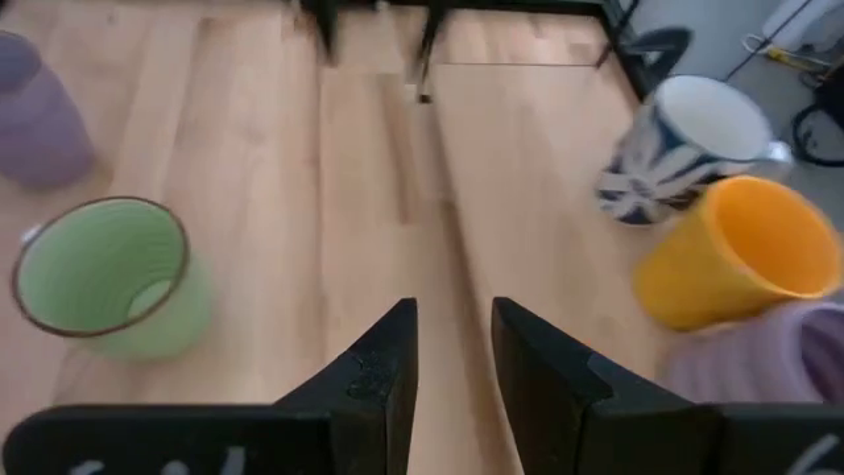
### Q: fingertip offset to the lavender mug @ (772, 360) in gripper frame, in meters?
0.179 m to the right, 0.085 m down and 0.096 m forward in the gripper frame.

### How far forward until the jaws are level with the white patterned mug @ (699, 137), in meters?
Approximately 0.201 m.

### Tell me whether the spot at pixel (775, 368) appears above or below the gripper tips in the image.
The spot at pixel (775, 368) appears below the gripper tips in the image.

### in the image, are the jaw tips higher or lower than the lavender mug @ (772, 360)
The jaw tips are higher in the image.

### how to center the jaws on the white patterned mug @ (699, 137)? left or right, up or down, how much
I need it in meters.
Jog 0.180 m to the right and 0.019 m up.

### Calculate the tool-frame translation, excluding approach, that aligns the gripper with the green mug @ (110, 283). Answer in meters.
Aligning the claw with the green mug @ (110, 283) in the gripper's frame takes 0.223 m to the left and 0.074 m down.

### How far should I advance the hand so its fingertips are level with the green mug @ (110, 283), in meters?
About 0.168 m, forward only.

